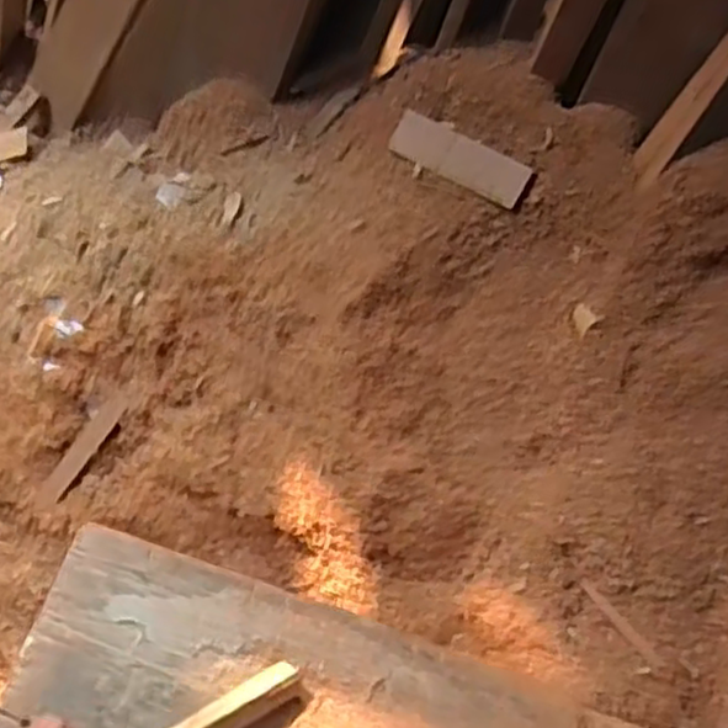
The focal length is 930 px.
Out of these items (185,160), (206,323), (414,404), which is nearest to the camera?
(414,404)

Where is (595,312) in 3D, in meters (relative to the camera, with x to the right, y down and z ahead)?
(0.228, -0.050, 0.928)

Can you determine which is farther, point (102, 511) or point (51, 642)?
point (102, 511)

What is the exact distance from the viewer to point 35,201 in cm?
133.1

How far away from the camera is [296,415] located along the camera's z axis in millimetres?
1001

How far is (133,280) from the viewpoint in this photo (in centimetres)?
111.6

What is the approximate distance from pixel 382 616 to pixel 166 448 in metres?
0.332

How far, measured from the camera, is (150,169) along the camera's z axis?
48.31 inches

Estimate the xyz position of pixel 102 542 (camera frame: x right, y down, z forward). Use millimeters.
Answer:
(-188, 129, 656)

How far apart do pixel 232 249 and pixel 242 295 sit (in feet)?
0.196

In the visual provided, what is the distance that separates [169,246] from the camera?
1.107 metres

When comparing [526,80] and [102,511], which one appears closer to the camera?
[526,80]

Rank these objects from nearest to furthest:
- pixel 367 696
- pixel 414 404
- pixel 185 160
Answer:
1. pixel 367 696
2. pixel 414 404
3. pixel 185 160

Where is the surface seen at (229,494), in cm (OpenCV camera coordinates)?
(-15.0, 14.6, 102.7)

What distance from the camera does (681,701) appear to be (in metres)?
0.808

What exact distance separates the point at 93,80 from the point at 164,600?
1.028 meters

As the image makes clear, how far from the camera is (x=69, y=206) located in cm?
126.9

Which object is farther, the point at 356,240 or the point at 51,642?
the point at 356,240

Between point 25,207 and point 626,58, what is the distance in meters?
0.847

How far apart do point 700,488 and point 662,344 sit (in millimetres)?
140

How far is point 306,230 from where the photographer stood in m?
1.054

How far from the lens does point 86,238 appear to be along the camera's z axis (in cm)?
118.7

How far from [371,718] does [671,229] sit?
53.9 centimetres
